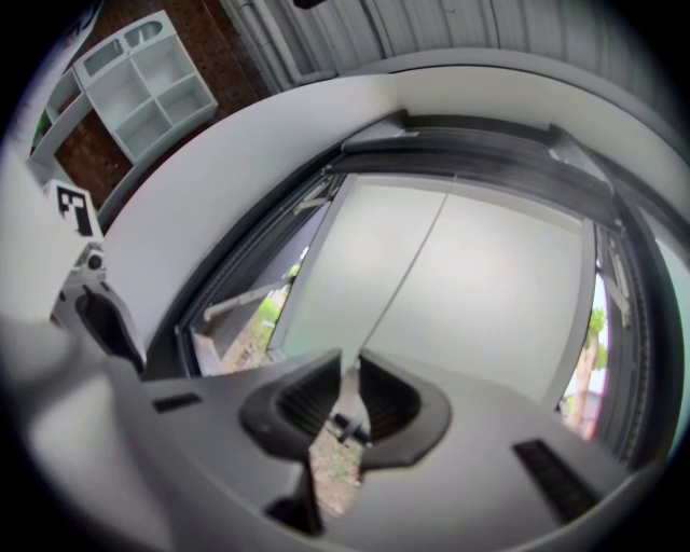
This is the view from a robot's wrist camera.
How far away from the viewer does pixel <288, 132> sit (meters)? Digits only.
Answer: 0.40
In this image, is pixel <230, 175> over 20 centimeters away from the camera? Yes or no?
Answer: Yes.
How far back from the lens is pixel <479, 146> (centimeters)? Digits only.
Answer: 27
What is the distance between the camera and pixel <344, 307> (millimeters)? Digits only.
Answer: 474
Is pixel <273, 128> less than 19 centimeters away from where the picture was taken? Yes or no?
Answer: No.
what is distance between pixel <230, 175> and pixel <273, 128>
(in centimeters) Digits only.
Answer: 19
